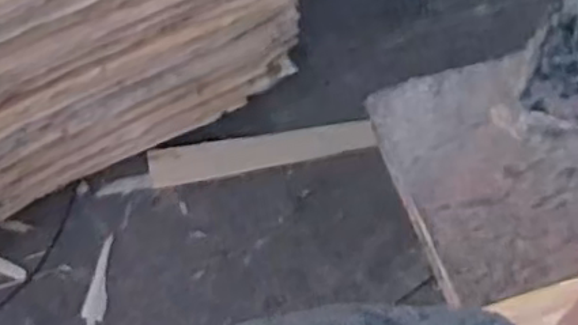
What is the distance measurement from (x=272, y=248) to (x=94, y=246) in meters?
0.331

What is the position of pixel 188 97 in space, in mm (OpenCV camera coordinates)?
(-175, -113, 1413)

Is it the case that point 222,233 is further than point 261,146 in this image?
No

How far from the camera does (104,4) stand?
44.54 inches

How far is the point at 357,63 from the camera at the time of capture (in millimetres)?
1729

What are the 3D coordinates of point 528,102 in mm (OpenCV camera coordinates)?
(203, -51, 711)

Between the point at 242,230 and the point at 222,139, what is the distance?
208 mm

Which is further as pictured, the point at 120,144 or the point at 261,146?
the point at 261,146

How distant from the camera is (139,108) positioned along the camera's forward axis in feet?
4.432

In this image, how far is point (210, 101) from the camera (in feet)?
4.755

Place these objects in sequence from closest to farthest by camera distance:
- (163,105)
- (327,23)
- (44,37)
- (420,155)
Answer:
(420,155) < (44,37) < (163,105) < (327,23)

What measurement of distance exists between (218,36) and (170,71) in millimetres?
96

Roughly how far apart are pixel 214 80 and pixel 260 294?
38.7cm

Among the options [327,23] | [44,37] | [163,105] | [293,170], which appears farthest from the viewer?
[327,23]

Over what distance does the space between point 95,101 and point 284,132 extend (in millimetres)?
505

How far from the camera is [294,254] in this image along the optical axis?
148.6cm

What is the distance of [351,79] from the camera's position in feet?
5.636

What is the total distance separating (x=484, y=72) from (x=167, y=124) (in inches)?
31.65

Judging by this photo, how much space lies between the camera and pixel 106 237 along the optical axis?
1.494m

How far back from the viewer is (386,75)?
5.670 feet

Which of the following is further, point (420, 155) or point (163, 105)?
point (163, 105)

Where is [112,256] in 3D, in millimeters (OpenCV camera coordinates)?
(-327, 173, 1486)

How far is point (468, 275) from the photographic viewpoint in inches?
25.93
